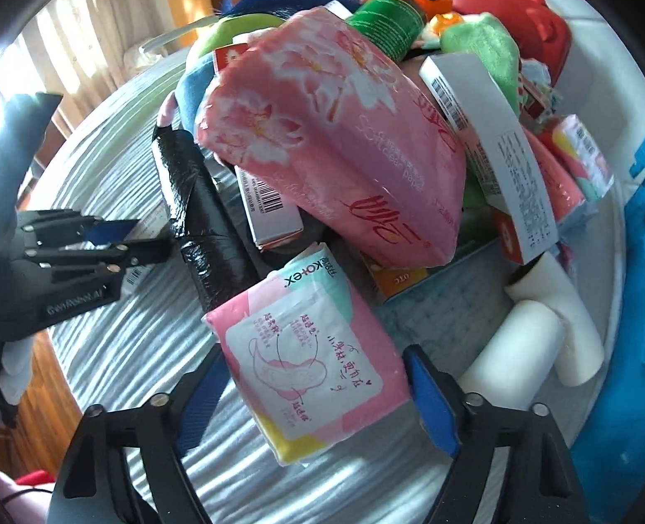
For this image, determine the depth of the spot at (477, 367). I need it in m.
0.097
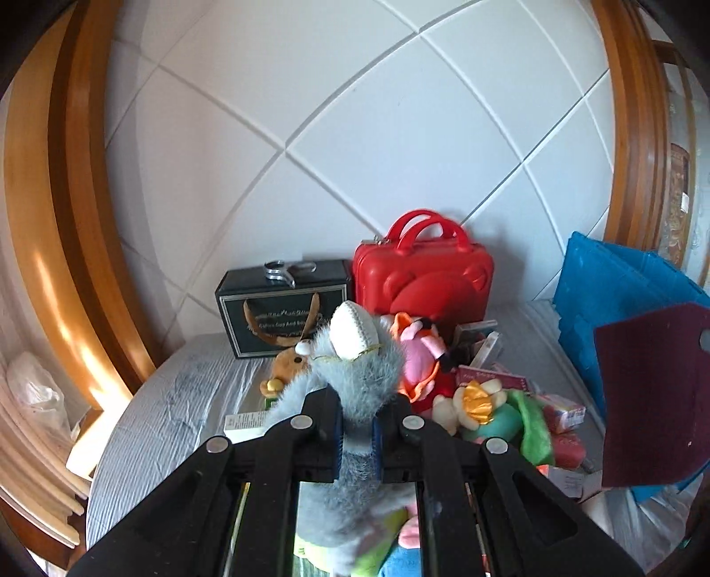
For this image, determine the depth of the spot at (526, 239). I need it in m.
0.668
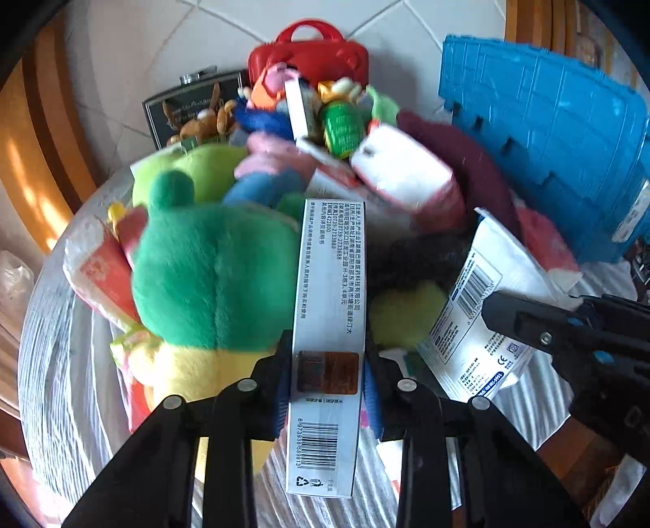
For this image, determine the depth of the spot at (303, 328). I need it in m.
0.102
